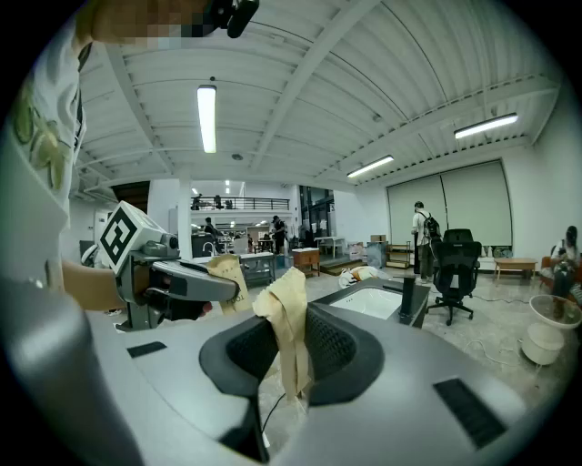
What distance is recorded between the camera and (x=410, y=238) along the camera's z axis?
11.829ft

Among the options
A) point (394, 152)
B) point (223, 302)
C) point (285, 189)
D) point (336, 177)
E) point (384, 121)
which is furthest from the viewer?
point (285, 189)

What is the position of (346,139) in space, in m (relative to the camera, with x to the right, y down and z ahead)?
(1.079, -1.959, 2.372)

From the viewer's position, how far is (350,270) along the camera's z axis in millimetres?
2460

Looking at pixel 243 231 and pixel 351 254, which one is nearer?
pixel 351 254

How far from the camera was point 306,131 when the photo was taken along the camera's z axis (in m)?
2.17

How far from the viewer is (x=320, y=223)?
5.57 metres

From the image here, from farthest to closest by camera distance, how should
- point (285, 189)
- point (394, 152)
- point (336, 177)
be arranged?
point (285, 189)
point (336, 177)
point (394, 152)

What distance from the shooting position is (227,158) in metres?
2.78

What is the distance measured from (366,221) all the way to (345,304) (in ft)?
16.23

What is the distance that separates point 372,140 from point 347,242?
3845mm

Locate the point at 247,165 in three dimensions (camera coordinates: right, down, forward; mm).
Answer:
(-1179, -1814, 3211)

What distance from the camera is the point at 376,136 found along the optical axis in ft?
7.14

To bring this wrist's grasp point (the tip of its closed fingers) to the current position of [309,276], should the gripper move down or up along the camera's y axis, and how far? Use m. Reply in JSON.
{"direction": "down", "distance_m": 1.136}

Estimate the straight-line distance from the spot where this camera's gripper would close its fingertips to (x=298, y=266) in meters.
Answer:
3.95

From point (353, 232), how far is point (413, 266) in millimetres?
2618

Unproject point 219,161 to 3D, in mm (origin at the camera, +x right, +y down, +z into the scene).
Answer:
(-1769, -1775, 2825)

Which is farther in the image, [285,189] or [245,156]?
[285,189]

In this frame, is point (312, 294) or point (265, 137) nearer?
point (265, 137)

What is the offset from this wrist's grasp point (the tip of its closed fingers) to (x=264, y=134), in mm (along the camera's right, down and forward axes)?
(-499, -1789, 1908)

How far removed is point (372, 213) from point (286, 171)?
3400 millimetres

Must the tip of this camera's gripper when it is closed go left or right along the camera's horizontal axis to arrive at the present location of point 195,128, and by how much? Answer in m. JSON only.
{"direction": "left", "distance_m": 1.634}

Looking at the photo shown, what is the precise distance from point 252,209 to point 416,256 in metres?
5.69

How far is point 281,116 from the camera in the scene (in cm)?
158.4

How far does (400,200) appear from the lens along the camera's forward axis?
151.12 inches

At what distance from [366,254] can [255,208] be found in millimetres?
4548

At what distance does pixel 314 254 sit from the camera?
385.8cm
